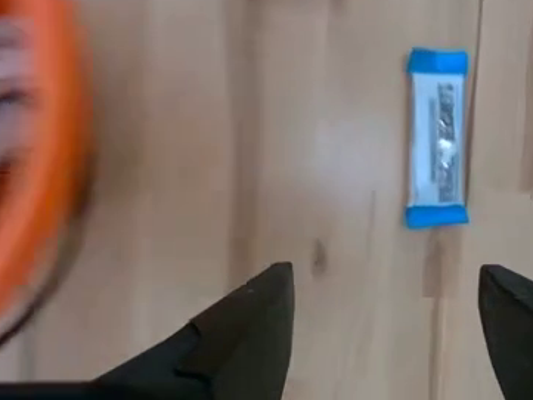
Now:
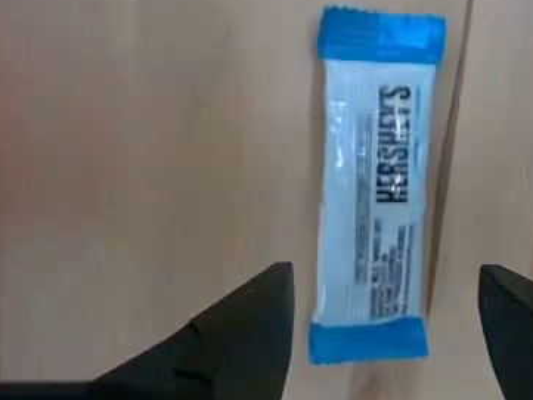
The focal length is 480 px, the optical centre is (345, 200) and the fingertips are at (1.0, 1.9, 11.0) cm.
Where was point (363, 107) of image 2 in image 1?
[431, 95]
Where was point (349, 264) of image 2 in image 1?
[427, 172]
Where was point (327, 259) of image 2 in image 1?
[416, 167]
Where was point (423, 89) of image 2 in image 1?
[458, 85]
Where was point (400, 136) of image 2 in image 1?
[449, 108]
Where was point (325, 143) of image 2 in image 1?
[413, 113]
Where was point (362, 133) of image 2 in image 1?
[431, 107]
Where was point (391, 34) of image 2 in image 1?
[442, 61]
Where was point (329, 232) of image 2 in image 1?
[417, 156]
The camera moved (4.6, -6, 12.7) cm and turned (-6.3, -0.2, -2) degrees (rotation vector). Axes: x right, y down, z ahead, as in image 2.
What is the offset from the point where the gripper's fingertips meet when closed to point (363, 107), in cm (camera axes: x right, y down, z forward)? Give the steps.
Match in image 1: (431, 95)
Lens distortion: small
Without the rotation = (431, 95) rotated by (6.3, 0.2, 2) degrees = (440, 41)
Disparity in x = 440 - 363 = 77 px
Pixels from centre = 440 - 345 = 95 px
Depth = (focal length * move right - pixels from centre * move ahead) / disparity = (480 * 4.6 - 95 * 12.7) / 77 = (2208 - 1206.5) / 77 = 1001.5 / 77 = 13.0 cm
Right of the camera = (x - centre x) * depth / focal length = (363 - 345) * 13.0 / 480 = 0.5 cm
Down from the camera = (y - centre y) * depth / focal length = (107 - 200) * 13.0 / 480 = -2.5 cm
Offset = (right, down, depth) - fingertips = (0.5, -2.5, 13.0) - (1.0, 1.9, 11.0) = (-0.5, -4.4, 2.0) cm
Would the fingertips close on that exact spot? no
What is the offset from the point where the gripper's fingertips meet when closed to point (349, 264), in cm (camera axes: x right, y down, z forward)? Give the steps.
Match in image 1: (427, 172)
Lens distortion: small
Without the rotation = (427, 172) rotated by (6.3, 0.2, 2) degrees = (432, 121)
Disparity in y = 121 - 264 = -143 px
Pixels from centre = 121 - 200 = -79 px
Depth = (focal length * move down - pixels from centre * move ahead) / disparity = (480 * (-6) - (-79) * 12.7) / (-143) = (-2880 - (-1003.3)) / (-143) = -1876.7 / (-143) = 13.1 cm
Right of the camera = (x - centre x) * depth / focal length = (349 - 345) * 13.1 / 480 = 0.1 cm
Down from the camera = (y - centre y) * depth / focal length = (264 - 200) * 13.1 / 480 = 1.7 cm
Offset = (right, down, depth) - fingertips = (0.1, 1.7, 13.1) - (1.0, 1.9, 11.0) = (-0.9, -0.2, 2.1) cm
Would the fingertips close on that exact spot? no
